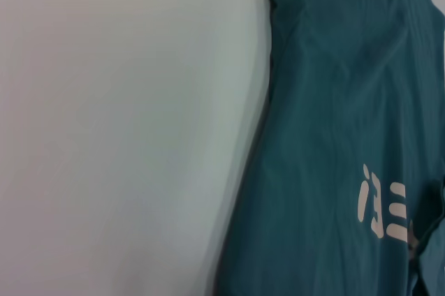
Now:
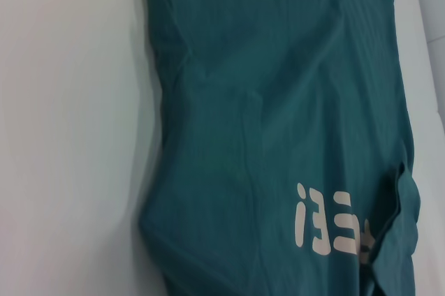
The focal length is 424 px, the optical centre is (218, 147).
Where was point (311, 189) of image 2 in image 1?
[372, 173]
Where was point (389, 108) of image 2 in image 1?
[434, 126]
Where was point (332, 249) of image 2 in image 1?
[385, 234]
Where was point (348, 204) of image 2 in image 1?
[404, 195]
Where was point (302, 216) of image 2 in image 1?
[365, 194]
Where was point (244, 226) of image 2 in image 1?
[327, 181]
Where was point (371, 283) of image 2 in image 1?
[415, 274]
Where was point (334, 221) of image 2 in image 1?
[389, 209]
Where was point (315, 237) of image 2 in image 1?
[373, 218]
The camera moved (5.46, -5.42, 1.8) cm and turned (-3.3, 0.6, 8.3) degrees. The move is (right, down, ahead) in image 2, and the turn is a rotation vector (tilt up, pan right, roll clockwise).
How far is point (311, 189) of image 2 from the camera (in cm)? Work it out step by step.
Match in image 1: (372, 173)
Lens distortion: small
With the camera's turn undone = (372, 173) rotated by (3.3, -0.6, -8.3) degrees = (367, 127)
Parallax in y = 127 - 189 = -62 px
Pixels from centre = 127 - 147 = -20 px
Depth = (focal length * move down - pixels from centre * move ahead) / parallax = (424 * (-5.42) - (-20) * 1.8) / (-62) = (-2298.08 - (-36)) / (-62) = -2262.08 / (-62) = 36.5 cm
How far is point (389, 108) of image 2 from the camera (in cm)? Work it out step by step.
Match in image 1: (434, 126)
Lens distortion: small
With the camera's turn undone = (434, 126) rotated by (3.3, -0.6, -8.3) degrees = (423, 71)
Parallax in y = 71 - 108 = -37 px
Pixels from centre = 71 - 147 = -76 px
Depth = (focal length * move down - pixels from centre * move ahead) / parallax = (424 * (-5.42) - (-76) * 1.8) / (-37) = (-2298.08 - (-136.8)) / (-37) = -2161.28 / (-37) = 58.4 cm
